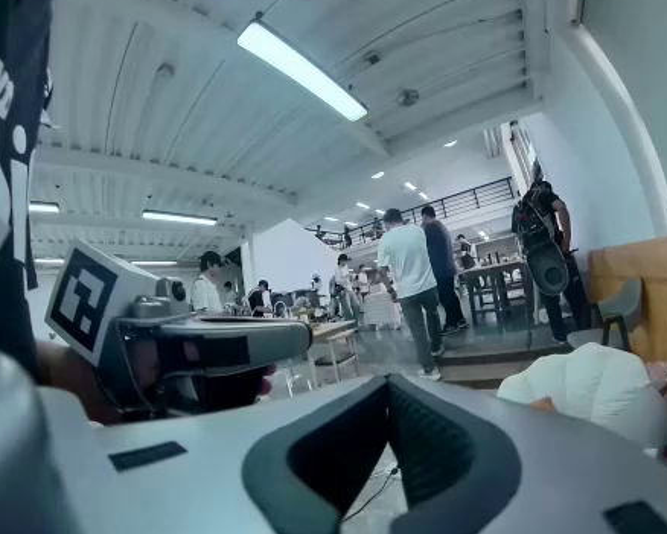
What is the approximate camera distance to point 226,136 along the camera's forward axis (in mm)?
2239

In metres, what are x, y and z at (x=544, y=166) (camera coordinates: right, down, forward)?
(2.849, -1.426, 2.153)

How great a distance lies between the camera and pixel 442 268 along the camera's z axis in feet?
8.418

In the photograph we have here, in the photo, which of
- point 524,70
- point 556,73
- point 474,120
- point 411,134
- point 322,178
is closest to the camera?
point 556,73

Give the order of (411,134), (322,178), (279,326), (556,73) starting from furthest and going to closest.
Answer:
(322,178) > (411,134) > (556,73) > (279,326)

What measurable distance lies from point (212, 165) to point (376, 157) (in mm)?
2122

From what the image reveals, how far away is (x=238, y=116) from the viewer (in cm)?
199.4

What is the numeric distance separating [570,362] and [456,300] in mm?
1910

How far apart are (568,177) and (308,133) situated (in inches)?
114.30

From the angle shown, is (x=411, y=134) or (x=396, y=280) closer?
(x=396, y=280)

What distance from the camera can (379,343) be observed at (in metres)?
3.065

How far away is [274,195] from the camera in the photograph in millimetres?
3656

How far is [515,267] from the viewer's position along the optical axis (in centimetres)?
224.9

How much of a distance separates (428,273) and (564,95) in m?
2.044

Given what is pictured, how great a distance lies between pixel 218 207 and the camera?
3883 mm

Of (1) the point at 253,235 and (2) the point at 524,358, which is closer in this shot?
(2) the point at 524,358

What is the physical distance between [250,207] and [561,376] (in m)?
4.576

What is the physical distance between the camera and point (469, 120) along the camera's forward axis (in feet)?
6.530

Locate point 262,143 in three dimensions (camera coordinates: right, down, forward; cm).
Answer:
(-86.0, -139.4, 247.5)

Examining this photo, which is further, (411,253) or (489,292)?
(489,292)

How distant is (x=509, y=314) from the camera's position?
7.991ft

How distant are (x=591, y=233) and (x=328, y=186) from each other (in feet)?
11.087

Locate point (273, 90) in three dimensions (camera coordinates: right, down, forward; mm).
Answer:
(-600, -1529, 1743)
